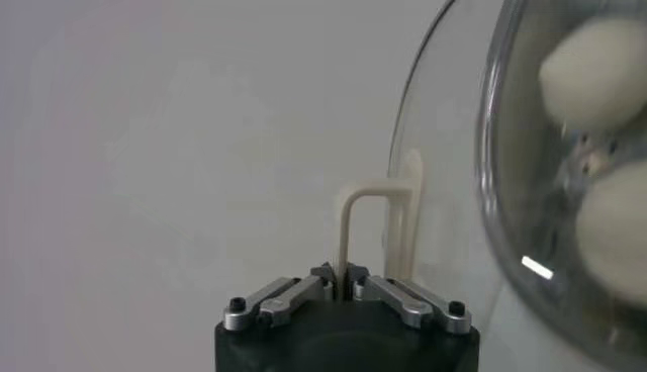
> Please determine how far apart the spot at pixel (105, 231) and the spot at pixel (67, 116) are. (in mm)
About 190 millimetres.
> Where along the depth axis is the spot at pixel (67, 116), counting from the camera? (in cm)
About 50.7 centimetres.
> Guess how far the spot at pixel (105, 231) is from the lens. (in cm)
About 54.6 centimetres.
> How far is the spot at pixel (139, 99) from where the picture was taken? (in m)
About 0.504 metres.
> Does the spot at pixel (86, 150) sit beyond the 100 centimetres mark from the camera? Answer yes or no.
No.
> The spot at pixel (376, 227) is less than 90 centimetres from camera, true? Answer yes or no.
Yes.
